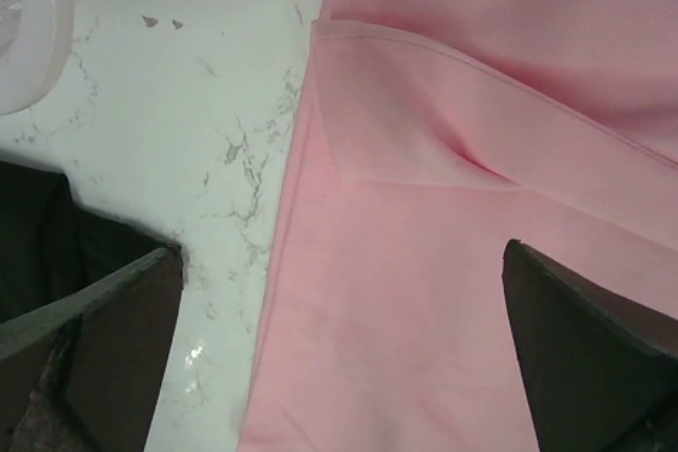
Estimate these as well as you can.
The estimated depth of the pink cloth located at column 593, row 117 from the camera is 21 centimeters.
In this image, the pink cloth located at column 593, row 117 sits on the gripper's right.
